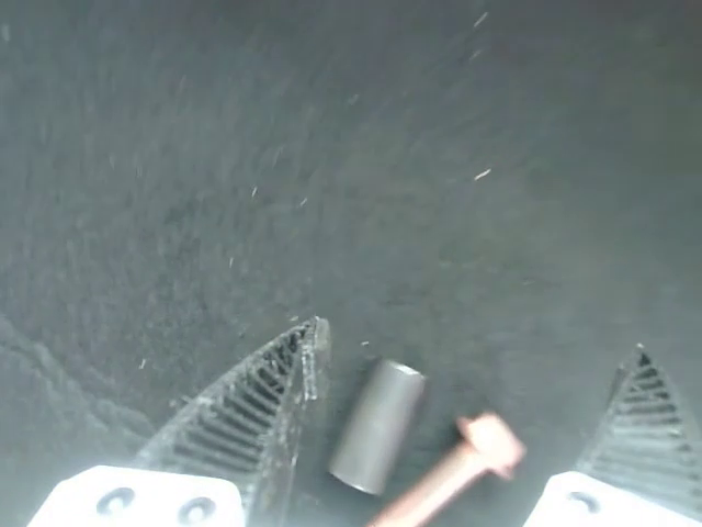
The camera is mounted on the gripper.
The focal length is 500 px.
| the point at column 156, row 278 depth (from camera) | 195 mm |
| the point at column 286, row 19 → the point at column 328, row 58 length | 28 mm |
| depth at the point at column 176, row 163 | 206 mm |
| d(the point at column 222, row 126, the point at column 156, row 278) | 67 mm |
